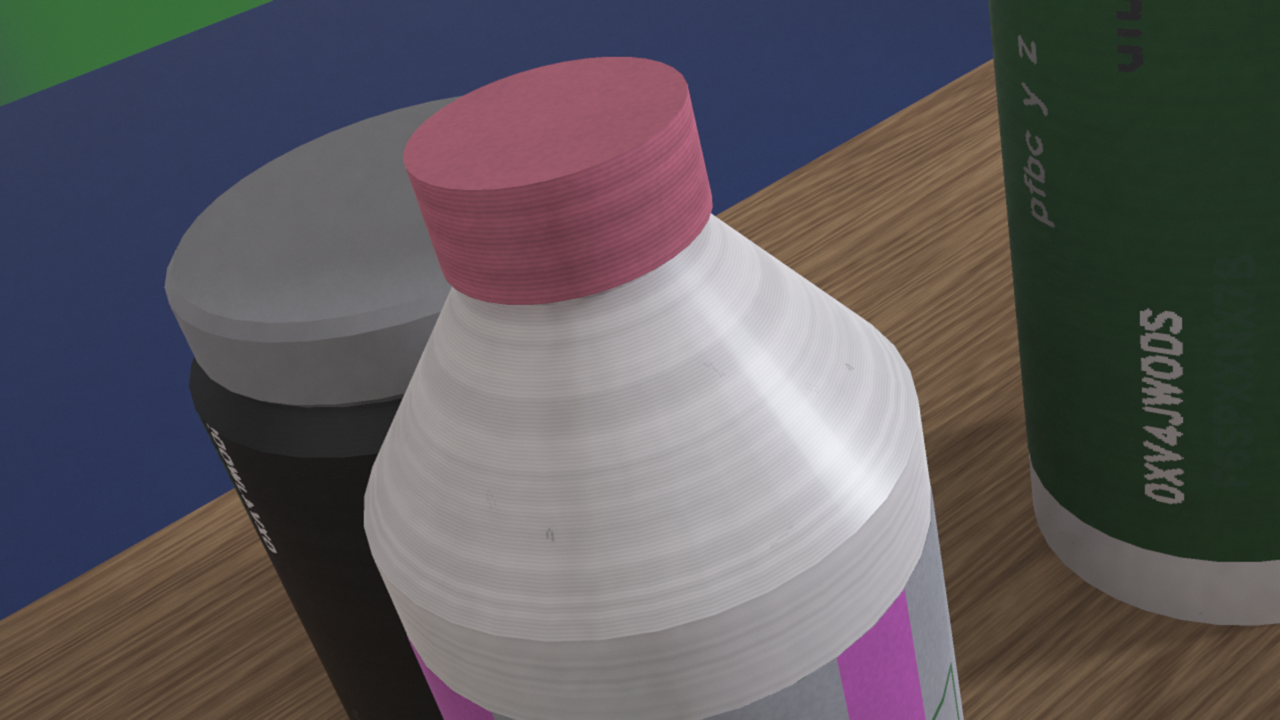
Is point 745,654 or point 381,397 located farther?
point 381,397

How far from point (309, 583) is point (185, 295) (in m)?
0.051

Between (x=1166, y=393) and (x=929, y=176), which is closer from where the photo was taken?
(x=1166, y=393)

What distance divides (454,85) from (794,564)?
3398 millimetres

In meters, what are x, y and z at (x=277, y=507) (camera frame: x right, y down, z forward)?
(-0.056, 0.023, 0.212)

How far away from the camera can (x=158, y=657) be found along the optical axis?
11.64 inches

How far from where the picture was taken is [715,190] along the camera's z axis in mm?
2627

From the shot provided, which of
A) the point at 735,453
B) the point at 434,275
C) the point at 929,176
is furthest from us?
the point at 929,176

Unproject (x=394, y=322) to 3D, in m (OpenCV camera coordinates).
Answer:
(-0.034, -0.005, 0.188)

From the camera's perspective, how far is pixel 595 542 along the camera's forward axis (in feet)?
0.445

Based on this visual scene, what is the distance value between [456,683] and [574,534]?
0.027m

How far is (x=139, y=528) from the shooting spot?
2.117m

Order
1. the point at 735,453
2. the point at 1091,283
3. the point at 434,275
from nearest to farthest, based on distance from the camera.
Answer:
1. the point at 735,453
2. the point at 434,275
3. the point at 1091,283

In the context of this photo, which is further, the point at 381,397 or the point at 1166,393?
the point at 1166,393

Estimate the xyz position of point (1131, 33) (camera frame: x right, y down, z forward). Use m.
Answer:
(0.067, -0.044, 0.186)

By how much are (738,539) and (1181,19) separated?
0.099 metres

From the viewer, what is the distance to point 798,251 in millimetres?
378

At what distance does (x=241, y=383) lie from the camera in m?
0.202

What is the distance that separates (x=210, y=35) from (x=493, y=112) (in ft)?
14.632

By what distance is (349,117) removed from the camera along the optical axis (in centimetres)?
340.5

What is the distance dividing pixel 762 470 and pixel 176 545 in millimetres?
230

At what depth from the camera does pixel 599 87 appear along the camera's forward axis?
14.4cm

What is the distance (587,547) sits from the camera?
0.446 ft
